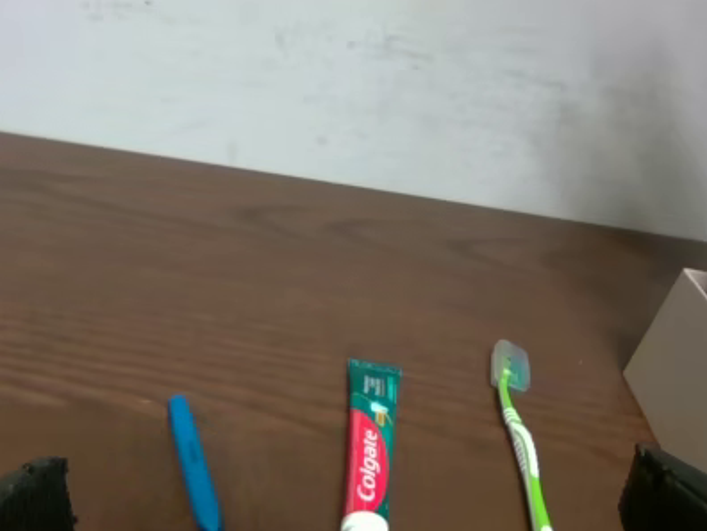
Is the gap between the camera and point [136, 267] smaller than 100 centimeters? Yes
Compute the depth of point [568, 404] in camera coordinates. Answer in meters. 0.384 meters
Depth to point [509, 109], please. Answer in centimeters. 58.5 centimeters
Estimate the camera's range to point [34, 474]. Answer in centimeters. 8.3 centimeters
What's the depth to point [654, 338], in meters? 0.393 meters
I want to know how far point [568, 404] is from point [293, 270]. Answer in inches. 8.7 inches
